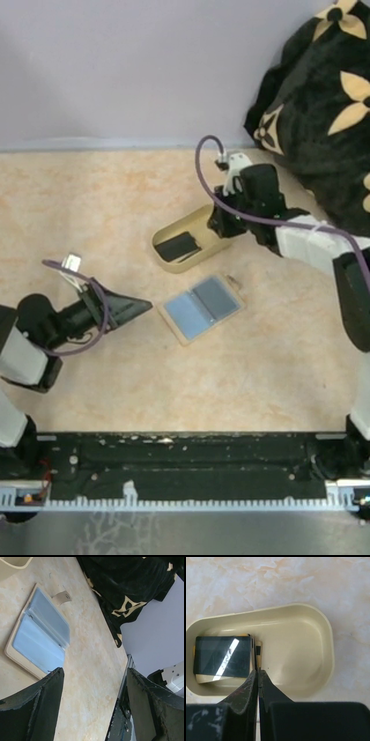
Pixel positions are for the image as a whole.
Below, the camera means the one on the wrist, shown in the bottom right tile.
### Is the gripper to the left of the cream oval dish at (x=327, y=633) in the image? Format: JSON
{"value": true}

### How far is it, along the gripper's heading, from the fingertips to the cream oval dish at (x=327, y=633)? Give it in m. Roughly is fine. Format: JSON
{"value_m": 0.06}

